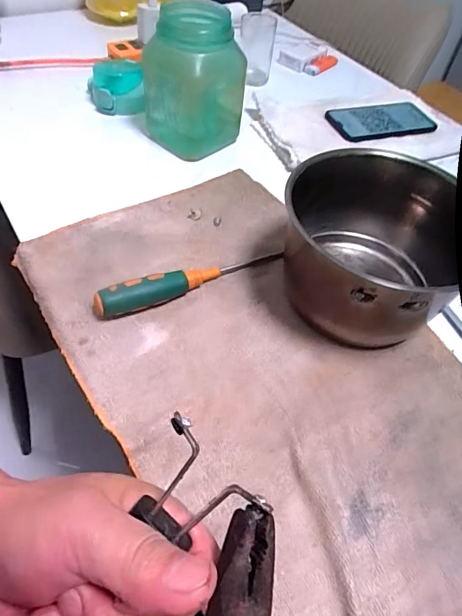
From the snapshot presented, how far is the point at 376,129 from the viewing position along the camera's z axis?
0.60m

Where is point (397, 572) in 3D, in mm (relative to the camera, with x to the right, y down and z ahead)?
(111, 176, 275)

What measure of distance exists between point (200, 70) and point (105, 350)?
13.34 inches

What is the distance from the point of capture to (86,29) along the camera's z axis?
799 mm

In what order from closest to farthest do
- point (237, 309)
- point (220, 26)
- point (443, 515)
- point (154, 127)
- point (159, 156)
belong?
point (443, 515), point (237, 309), point (220, 26), point (154, 127), point (159, 156)

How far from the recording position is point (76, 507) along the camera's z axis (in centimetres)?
16.7

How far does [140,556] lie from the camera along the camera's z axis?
0.515 ft

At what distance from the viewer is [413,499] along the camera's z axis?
30.5 centimetres

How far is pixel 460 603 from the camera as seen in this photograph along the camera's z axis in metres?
0.27

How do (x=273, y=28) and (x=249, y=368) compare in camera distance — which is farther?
(x=273, y=28)

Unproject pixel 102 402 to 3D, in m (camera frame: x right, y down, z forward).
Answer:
(-0.102, 0.075, 0.330)

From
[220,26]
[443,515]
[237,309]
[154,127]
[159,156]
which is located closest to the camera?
[443,515]

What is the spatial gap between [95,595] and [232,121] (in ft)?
1.76

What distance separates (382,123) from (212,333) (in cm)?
44.6

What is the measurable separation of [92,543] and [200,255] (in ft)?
1.05

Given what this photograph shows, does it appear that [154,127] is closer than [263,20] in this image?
Yes

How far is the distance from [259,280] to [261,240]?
0.192 feet

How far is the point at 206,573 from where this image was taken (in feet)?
0.50

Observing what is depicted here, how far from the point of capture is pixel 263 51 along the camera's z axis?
680mm

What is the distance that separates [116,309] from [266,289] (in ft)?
0.48

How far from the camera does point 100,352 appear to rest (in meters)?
0.36

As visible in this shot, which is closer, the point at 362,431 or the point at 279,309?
the point at 362,431

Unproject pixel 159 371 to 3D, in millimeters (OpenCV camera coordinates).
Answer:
(-61, 54, 351)
